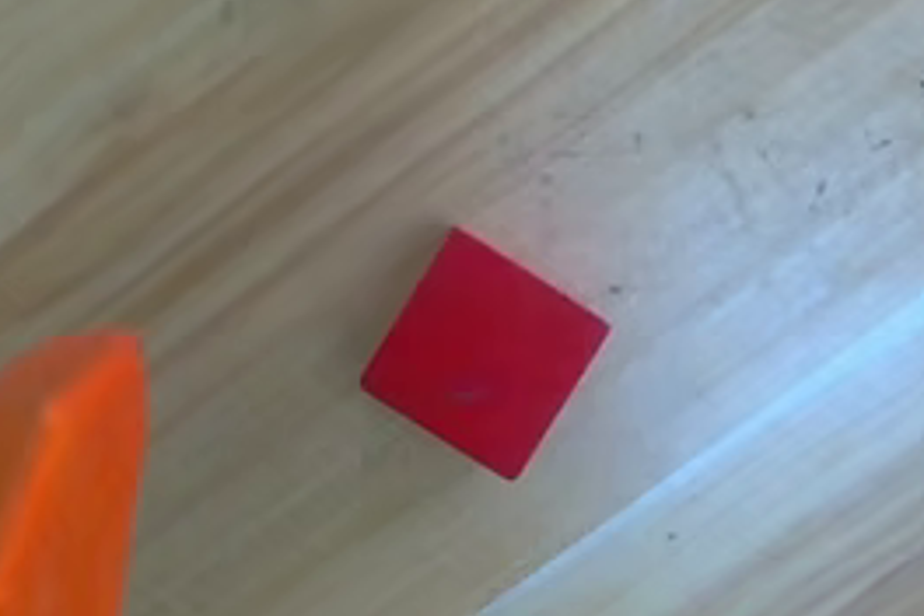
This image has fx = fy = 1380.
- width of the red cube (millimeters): 38
